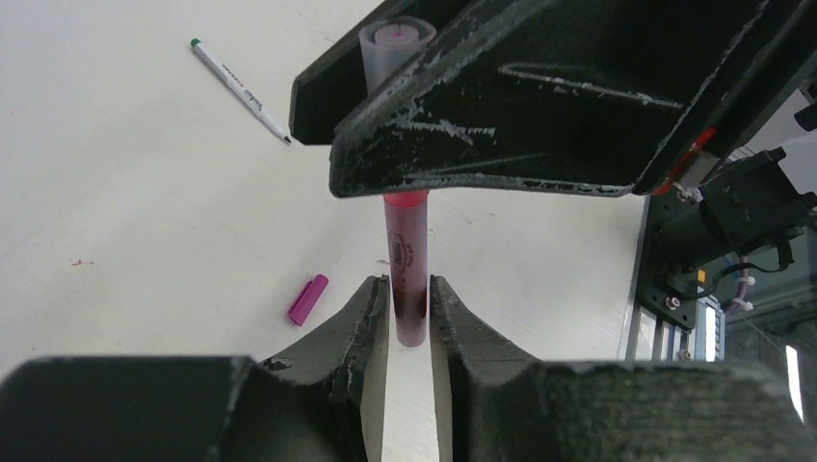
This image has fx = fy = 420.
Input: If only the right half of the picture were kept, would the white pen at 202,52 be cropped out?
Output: yes
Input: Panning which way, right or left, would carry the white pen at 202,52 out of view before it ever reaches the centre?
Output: right
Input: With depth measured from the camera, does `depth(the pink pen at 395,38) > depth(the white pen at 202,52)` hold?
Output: no
